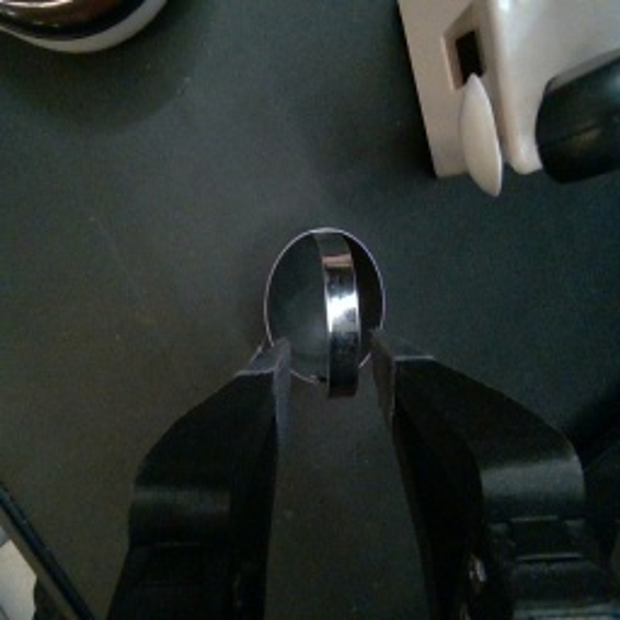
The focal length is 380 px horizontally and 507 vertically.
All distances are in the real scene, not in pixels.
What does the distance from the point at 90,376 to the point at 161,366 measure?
0.031 m

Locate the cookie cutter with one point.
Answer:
(330, 291)

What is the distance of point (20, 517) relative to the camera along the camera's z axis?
0.555ft

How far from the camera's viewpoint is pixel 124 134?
0.539ft

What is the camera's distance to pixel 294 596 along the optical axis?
20.0 centimetres

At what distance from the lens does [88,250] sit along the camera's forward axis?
0.546ft

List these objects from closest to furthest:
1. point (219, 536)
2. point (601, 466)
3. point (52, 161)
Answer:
point (219, 536) < point (52, 161) < point (601, 466)

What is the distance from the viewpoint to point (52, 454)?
0.564 feet

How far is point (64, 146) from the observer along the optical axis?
16.2 centimetres

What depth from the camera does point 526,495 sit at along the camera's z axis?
0.070 m

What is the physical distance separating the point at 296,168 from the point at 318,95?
0.027 meters

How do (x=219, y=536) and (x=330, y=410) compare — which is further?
(x=330, y=410)

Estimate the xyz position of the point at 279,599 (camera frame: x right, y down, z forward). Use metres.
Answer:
(-0.017, 0.115, 0.198)

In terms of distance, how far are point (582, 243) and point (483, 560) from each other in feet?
0.600

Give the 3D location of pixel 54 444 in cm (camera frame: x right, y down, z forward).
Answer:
(-11.7, 4.7, 17.2)

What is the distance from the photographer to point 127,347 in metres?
0.172

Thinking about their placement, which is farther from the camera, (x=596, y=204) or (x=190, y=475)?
(x=596, y=204)

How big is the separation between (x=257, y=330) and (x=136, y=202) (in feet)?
0.225
